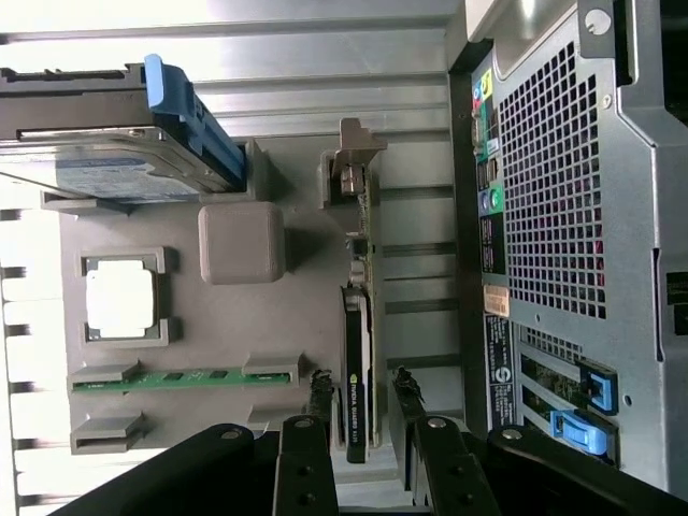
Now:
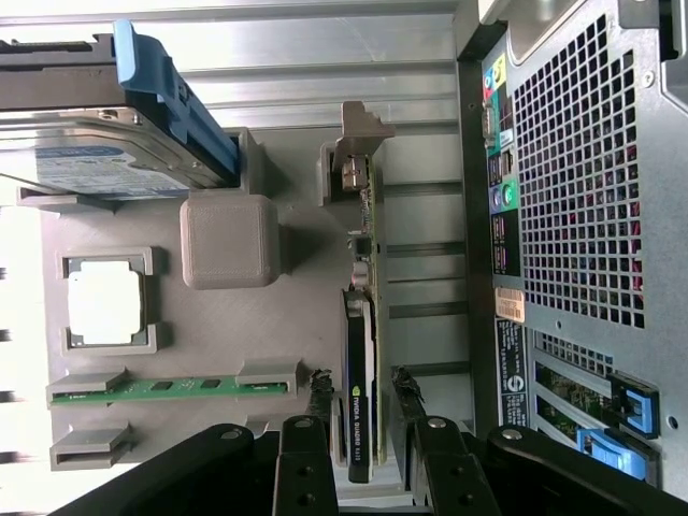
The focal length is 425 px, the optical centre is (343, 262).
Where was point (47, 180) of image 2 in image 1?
[71, 185]
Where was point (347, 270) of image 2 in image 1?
[346, 268]
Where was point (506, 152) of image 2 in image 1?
[493, 159]
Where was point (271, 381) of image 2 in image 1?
[275, 371]
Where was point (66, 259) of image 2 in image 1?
[84, 258]
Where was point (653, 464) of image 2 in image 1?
[612, 438]
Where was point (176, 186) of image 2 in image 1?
[188, 191]
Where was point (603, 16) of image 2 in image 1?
[572, 43]
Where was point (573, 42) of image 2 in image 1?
[548, 63]
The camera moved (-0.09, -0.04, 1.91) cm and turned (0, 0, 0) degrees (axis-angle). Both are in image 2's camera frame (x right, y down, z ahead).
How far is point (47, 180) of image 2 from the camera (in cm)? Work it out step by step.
In image 1: (71, 185)
Lens distortion: small
Without the rotation = (71, 185) rotated by (0, 0, 0) degrees = (71, 185)
Parallax in x = 71 - 47 = 24 px
Pixels from centre = 71 - 343 = -272 px
Depth = (focal length * move right - pixels from centre * move ahead) / parallax = (425 * (-0.09) - (-272) * 1.91) / 24 = (-38.25 - (-519.52)) / 24 = 481.27 / 24 = 20.1 cm
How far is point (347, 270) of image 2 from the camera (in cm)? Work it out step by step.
In image 1: (346, 268)
Lens distortion: small
Without the rotation = (346, 268) rotated by (0, 0, 0) degrees = (346, 268)
Parallax in y = 268 - 270 = -2 px, too small to triangulate
Depth: about 27.3 cm
